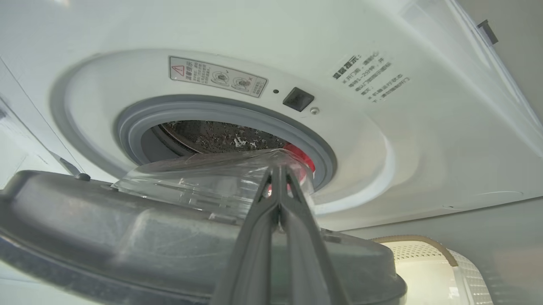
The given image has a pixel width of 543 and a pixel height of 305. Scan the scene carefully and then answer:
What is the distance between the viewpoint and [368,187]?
0.293 metres

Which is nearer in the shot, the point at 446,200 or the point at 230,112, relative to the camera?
the point at 230,112

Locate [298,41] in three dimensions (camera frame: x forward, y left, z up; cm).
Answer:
(12.0, -1.6, 7.4)

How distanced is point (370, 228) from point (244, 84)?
447 mm

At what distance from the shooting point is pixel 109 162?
0.330 meters

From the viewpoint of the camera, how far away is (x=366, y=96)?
148mm

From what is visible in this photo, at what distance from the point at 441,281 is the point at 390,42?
0.444 m

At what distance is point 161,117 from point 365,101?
0.198 m

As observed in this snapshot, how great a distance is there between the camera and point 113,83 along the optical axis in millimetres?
180

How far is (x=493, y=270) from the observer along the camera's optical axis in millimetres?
307

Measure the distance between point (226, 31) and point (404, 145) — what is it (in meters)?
0.176

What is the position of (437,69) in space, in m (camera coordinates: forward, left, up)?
(0.119, -0.099, 0.059)

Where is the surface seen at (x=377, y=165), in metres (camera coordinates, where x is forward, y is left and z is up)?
(0.244, -0.126, 0.003)

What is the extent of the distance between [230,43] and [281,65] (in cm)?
3.4

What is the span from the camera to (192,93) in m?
0.189

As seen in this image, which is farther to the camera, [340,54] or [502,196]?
[502,196]

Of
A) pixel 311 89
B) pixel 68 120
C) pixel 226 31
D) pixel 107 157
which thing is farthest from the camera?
pixel 107 157

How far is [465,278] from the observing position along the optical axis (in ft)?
0.820

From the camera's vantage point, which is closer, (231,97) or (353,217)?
(231,97)

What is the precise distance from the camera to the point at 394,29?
0.104 meters

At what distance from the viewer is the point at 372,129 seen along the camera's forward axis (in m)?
0.191

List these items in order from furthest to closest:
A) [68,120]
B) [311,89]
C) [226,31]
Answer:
1. [68,120]
2. [311,89]
3. [226,31]

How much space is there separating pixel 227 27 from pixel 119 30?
0.232 ft
